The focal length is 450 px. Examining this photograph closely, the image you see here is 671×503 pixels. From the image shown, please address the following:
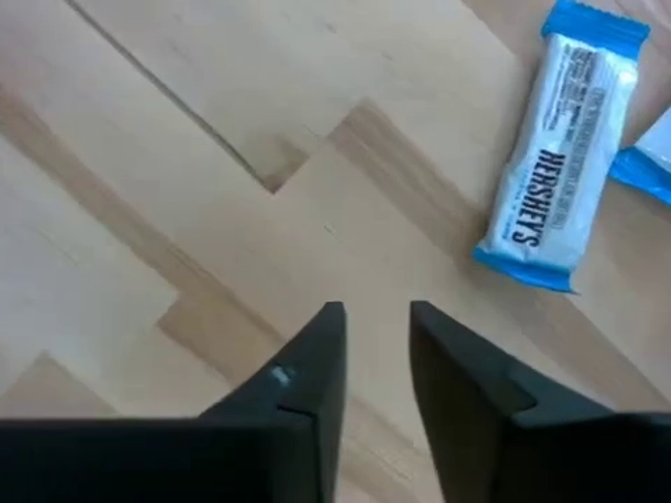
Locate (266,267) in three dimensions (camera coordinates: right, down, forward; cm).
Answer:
(-2.3, 0.5, 15.0)

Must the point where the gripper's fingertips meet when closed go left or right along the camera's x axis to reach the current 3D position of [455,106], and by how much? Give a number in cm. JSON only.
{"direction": "right", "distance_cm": 2.6}

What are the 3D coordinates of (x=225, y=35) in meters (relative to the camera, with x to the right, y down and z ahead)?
(-0.034, -0.068, 0.142)

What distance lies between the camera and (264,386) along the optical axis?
0.213 ft

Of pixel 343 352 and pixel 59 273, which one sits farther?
pixel 59 273

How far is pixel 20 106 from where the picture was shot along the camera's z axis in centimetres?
14.1

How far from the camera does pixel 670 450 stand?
0.034 metres

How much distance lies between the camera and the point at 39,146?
143 mm

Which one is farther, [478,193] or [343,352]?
[478,193]

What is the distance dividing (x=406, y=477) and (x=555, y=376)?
64 mm

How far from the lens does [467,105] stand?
0.148m

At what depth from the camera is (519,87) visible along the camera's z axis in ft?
0.488

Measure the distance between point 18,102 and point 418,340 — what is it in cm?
14.0

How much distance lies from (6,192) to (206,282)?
0.223 ft

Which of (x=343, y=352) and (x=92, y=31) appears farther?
(x=92, y=31)

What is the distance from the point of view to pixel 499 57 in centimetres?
14.7

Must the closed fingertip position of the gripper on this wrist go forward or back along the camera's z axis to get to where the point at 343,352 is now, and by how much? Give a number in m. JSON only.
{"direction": "back", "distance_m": 0.029}

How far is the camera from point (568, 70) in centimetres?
13.9

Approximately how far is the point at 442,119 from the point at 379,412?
0.102 meters

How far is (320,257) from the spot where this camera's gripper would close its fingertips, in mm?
48

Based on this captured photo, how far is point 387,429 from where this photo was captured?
0.158 metres

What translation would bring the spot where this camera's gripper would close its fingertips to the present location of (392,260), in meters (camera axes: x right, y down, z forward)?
(0.006, -0.015, 0.043)

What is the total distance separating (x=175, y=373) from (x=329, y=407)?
10.5 centimetres

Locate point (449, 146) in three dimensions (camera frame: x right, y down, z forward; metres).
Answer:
(0.038, -0.035, 0.149)

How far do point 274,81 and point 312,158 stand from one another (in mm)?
27
